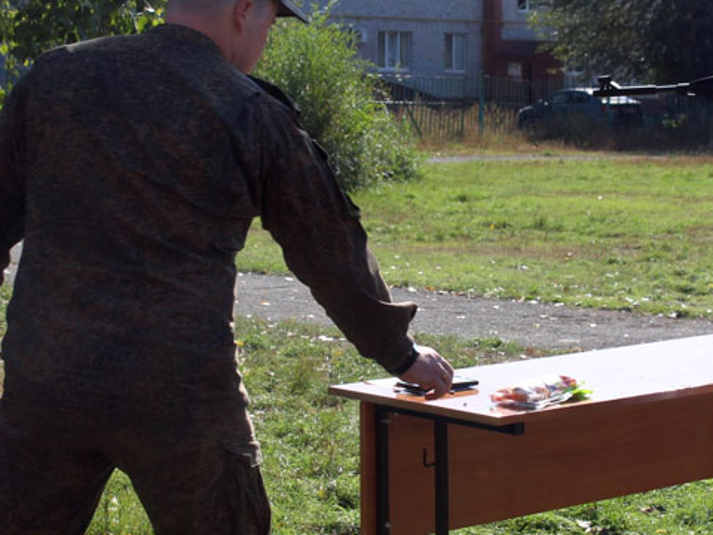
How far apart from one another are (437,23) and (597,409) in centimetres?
4854

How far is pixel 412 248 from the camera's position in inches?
601

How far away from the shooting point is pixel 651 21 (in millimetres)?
42895

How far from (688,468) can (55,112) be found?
8.34 feet

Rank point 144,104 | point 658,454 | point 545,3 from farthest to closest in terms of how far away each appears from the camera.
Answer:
point 545,3 → point 658,454 → point 144,104

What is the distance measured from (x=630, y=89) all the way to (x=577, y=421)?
3.60 ft

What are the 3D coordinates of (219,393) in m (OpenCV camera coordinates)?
(-0.28, 0.26, 2.80)

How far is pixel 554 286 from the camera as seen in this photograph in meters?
12.1

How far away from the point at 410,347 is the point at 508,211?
15818mm

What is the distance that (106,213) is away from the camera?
2734 mm

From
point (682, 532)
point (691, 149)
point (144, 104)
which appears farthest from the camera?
point (691, 149)

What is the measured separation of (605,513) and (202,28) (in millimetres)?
3267

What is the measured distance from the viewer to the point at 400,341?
10.0 ft

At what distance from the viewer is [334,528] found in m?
5.38

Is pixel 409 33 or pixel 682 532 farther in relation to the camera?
pixel 409 33

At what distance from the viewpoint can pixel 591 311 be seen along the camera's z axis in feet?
35.4

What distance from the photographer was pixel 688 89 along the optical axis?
405 cm

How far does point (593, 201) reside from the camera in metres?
20.6

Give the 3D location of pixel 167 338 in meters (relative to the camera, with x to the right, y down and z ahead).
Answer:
(-0.38, 0.14, 2.73)

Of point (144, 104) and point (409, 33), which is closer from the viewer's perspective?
point (144, 104)

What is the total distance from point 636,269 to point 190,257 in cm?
1087

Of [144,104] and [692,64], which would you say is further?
[692,64]

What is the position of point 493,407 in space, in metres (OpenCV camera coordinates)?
(0.34, 0.34, 3.30)
